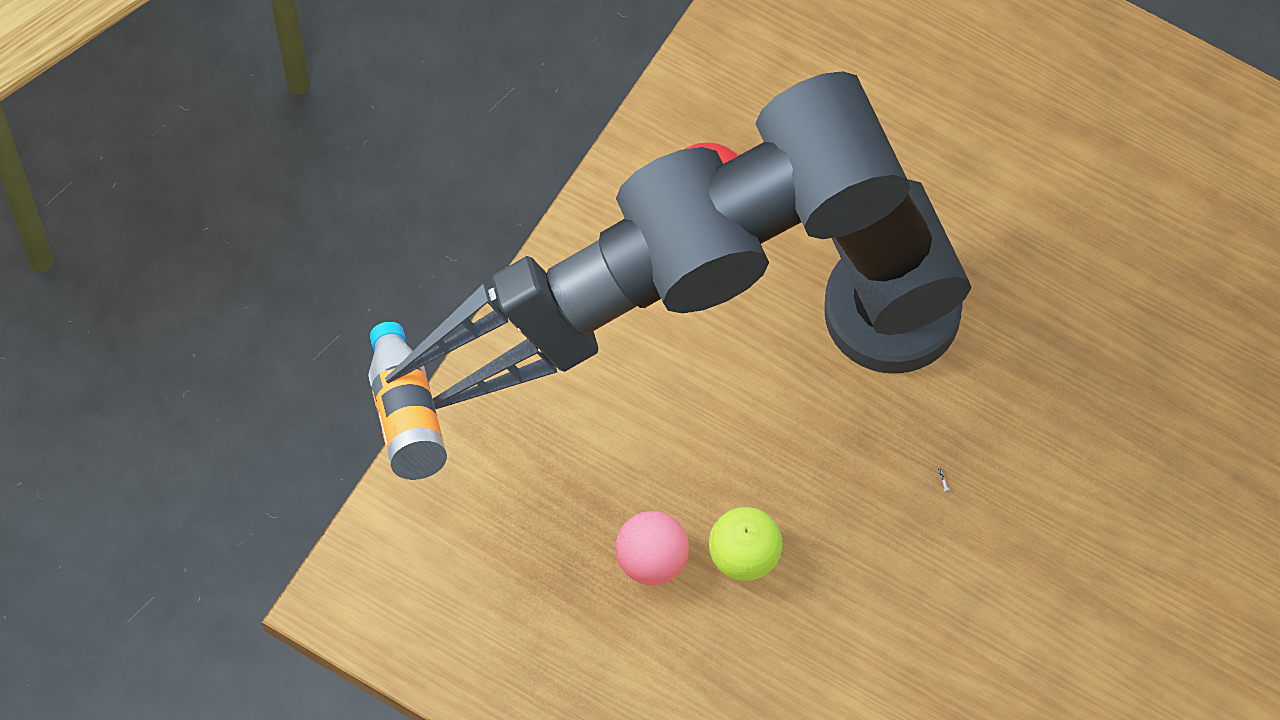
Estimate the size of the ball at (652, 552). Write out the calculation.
True size ≈ 6.5 cm
Endpoints: (652, 511), (652, 584)
Size in the image = 584 − 511 = 73 px
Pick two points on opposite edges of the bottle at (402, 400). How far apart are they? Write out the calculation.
True size ≈ 4.8 cm
Endpoints: (376, 407), (430, 393)
Size in the image = √((430 − 376)² + (407 − 393)²) = 56 px
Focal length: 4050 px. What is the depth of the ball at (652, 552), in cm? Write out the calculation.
Distance = focal length × true size / size in the image = 4050 × 6.5 / 73 = 360.6 cm
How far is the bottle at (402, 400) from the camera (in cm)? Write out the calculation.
Distance = focal length × true size / size in the image = 4050 × 4.8 / 56 = 347.1 cm
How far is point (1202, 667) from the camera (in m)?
3.636
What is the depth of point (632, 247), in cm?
341.2
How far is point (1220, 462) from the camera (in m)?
3.715
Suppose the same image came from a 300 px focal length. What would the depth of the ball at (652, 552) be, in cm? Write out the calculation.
Distance = focal length × true size / size in the image = 300 × 6.5 / 73 = 26.7 cm
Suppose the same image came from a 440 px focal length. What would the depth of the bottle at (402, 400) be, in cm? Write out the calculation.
Distance = focal length × true size / size in the image = 440 × 4.8 / 56 = 37.7 cm
